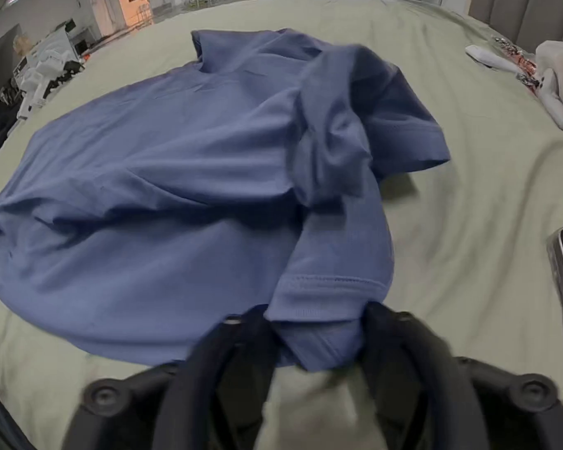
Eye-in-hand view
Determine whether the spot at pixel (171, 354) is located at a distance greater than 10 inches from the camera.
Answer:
No.
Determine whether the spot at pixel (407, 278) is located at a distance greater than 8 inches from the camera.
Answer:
No.
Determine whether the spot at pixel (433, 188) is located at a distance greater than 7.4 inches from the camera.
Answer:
No.
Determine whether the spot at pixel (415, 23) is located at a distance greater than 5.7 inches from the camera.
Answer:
Yes.
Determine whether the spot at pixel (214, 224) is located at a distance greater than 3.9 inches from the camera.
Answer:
Yes.
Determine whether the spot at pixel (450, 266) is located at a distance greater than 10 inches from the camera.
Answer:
No.
